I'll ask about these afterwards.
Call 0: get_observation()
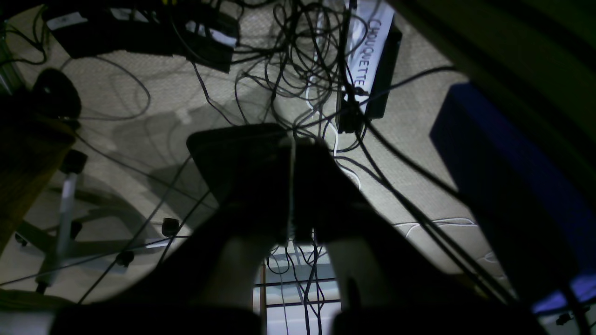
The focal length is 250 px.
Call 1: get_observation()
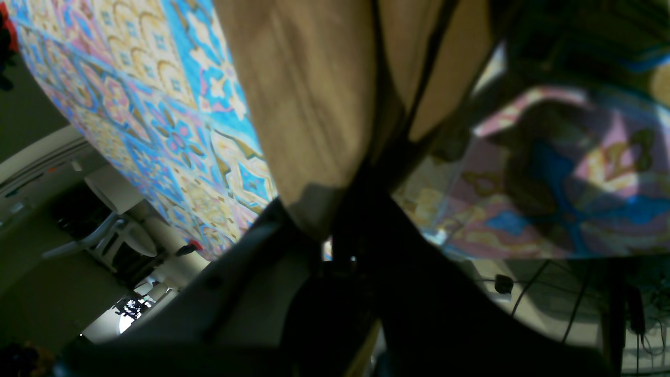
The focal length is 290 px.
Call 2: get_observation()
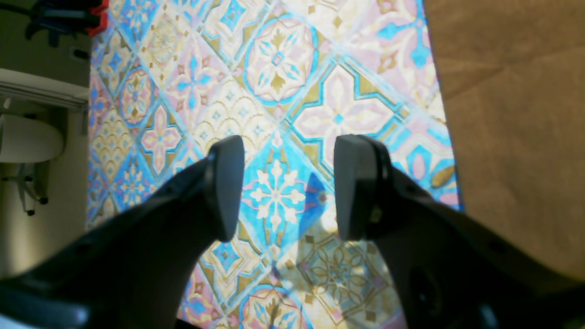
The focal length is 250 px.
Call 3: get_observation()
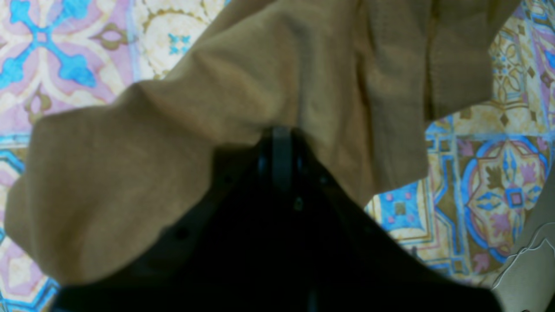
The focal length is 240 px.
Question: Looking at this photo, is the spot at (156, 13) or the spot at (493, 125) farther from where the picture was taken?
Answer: the spot at (493, 125)

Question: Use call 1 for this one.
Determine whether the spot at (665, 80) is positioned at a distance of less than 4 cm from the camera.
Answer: no

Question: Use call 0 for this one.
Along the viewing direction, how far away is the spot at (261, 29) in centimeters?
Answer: around 52.9 cm

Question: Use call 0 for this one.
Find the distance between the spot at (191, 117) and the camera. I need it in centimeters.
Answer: around 66.1 cm

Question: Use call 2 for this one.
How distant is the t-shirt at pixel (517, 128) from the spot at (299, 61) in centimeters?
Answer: around 17.4 cm

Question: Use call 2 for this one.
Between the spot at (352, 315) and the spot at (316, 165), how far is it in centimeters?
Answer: around 12.5 cm

